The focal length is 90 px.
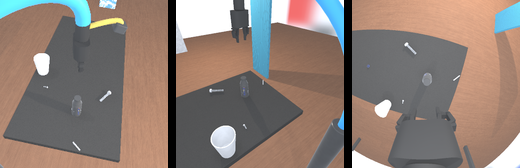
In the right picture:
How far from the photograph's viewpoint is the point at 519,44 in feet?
3.996

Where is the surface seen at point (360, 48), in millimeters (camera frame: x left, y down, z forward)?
(497, -240, 390)

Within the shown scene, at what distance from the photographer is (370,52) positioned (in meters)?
0.409

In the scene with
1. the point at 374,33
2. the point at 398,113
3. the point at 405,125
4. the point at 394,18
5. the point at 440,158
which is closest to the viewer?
the point at 440,158

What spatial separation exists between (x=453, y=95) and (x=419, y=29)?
110.2 centimetres

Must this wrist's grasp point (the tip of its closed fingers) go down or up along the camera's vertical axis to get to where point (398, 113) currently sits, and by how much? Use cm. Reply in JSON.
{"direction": "down", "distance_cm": 50.3}

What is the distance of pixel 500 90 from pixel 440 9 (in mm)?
1844

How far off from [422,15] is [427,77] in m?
1.224

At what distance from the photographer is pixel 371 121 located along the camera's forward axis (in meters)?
1.466

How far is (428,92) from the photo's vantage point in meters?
0.502

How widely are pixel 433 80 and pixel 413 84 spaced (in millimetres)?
116

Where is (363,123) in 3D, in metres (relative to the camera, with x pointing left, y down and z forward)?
(1.792, 1.002, 1.485)

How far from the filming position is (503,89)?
4.813 feet

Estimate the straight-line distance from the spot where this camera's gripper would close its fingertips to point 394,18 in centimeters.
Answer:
150.5

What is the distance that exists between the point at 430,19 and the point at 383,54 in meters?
1.047

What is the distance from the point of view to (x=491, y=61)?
1294mm

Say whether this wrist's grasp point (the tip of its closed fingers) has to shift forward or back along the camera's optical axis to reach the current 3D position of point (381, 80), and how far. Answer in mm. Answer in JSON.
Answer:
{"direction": "forward", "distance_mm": 290}

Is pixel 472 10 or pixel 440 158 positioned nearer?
pixel 440 158

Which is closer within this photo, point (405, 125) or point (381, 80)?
point (405, 125)

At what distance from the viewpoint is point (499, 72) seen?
53.52 inches

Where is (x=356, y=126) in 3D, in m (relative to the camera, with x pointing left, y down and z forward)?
(2.220, 1.222, 1.516)

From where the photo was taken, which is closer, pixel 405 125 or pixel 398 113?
pixel 405 125

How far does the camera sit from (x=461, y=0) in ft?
3.176

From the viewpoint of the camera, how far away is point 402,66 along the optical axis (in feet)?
1.482

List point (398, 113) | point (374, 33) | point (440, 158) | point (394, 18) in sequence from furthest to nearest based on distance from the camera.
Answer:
point (398, 113) → point (394, 18) → point (374, 33) → point (440, 158)

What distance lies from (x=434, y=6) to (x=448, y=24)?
38.9 cm

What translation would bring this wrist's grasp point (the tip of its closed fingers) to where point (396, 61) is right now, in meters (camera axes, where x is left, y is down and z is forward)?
(0.200, -0.176, 0.269)
